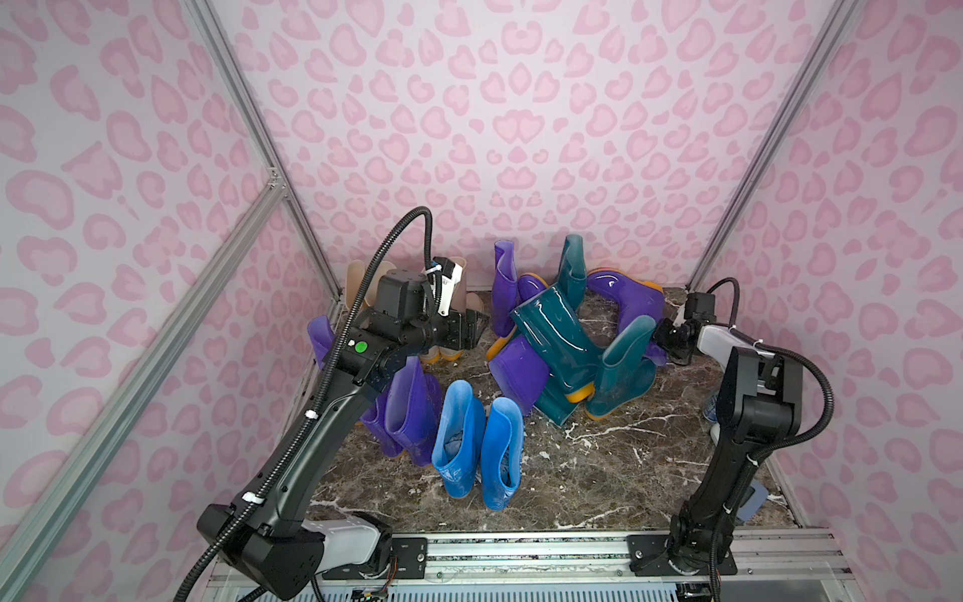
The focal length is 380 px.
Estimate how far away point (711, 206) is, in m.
1.050
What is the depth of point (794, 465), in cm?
87.2
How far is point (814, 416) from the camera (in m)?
0.824
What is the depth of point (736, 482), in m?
0.594
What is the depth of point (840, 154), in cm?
74.4
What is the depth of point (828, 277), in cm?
78.4
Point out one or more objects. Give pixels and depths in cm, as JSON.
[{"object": "blue rain boot upright", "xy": [459, 408], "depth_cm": 76.8}, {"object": "blue rain boot lying", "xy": [505, 428], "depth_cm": 65.8}, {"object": "purple rain boot lying", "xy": [509, 291], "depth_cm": 90.7}, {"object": "aluminium corner frame post", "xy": [123, 409], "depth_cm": 53.4}, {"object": "right aluminium corner post", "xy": [818, 52], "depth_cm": 74.7}, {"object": "aluminium base rail", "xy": [815, 555], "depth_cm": 76.7}]
